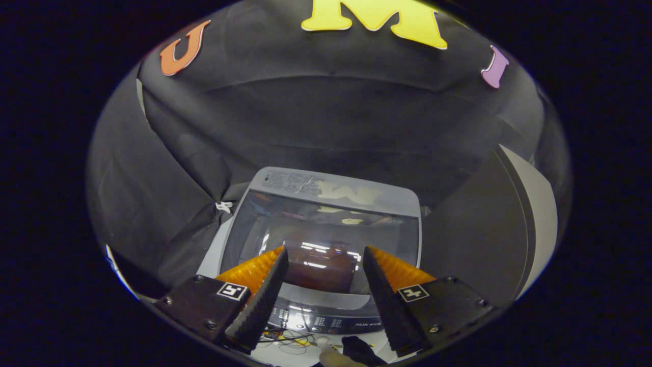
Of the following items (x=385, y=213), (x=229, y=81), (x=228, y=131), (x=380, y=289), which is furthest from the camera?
(x=228, y=131)

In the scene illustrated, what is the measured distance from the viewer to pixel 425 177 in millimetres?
751

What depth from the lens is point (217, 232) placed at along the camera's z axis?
98.5 cm

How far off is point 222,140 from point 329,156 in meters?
0.503

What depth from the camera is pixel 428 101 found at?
1.262 feet

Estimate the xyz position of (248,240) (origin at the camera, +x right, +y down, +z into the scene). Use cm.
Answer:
(-16.4, 12.6, 28.1)

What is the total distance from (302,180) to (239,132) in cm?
46.4

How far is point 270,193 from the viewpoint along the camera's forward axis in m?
0.307

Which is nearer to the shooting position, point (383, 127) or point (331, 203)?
point (331, 203)

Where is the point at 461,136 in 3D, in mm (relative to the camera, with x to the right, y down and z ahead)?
(535, -226, 477)

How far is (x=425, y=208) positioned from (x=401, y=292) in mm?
1128

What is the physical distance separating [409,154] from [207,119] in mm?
863

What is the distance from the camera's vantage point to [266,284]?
0.274 ft

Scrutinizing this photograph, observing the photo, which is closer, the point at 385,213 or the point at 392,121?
the point at 385,213

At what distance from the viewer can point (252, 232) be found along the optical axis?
0.954ft

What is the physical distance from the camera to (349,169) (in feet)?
2.495

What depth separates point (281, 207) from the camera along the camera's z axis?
0.306m
